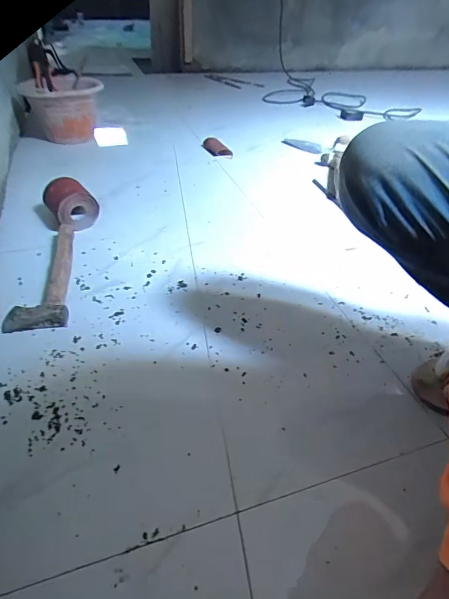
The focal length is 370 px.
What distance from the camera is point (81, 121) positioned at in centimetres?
131.9

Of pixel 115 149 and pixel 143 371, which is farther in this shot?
pixel 115 149

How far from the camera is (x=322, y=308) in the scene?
665 millimetres

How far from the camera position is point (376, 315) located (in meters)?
0.654

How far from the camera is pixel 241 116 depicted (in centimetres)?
182.2

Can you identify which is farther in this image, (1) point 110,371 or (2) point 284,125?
(2) point 284,125

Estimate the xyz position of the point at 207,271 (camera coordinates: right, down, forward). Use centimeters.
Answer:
(-3.4, -5.5, 73.5)

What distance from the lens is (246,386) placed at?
1.739 feet

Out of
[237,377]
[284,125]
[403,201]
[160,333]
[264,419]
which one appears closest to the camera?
[403,201]

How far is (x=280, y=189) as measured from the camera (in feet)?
4.240

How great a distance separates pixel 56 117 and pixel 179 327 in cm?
108.1

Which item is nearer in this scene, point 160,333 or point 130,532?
point 130,532

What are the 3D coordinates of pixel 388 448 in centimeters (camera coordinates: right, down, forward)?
(20.4, 18.4, 46.2)

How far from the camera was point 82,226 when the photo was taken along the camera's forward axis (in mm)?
867

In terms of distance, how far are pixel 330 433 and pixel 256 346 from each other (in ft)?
0.557

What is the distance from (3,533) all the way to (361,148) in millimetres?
547

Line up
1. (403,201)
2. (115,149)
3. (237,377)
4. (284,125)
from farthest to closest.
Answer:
1. (284,125)
2. (115,149)
3. (237,377)
4. (403,201)

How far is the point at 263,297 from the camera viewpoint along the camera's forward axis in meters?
0.680

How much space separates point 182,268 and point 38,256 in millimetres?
300

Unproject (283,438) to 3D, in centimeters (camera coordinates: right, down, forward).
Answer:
(7.5, 17.6, 47.2)

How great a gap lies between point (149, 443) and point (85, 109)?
4.074 ft

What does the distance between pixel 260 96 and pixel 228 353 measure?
1860mm

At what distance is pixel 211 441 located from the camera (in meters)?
0.465
